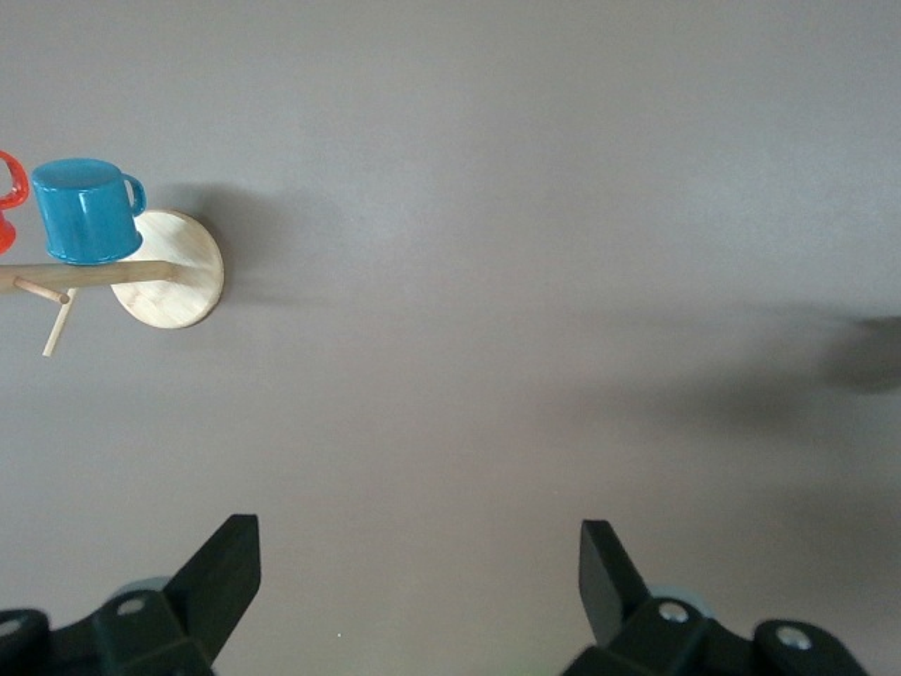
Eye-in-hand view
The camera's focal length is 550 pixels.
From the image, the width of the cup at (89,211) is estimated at 0.088 metres.
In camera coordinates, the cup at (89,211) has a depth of 0.447 metres.
